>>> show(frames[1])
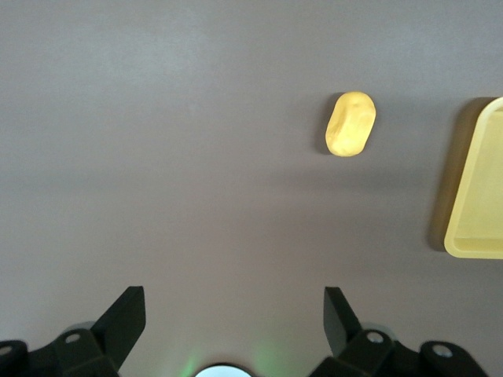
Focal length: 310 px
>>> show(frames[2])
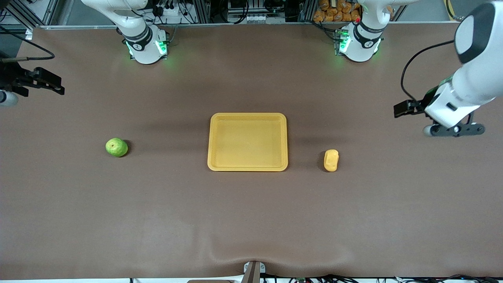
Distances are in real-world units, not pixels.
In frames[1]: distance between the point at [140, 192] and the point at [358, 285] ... 413 millimeters
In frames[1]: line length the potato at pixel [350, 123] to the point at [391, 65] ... 111 millimeters
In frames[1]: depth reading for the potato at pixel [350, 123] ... 404 millimeters
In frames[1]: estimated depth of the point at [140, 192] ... 501 millimeters
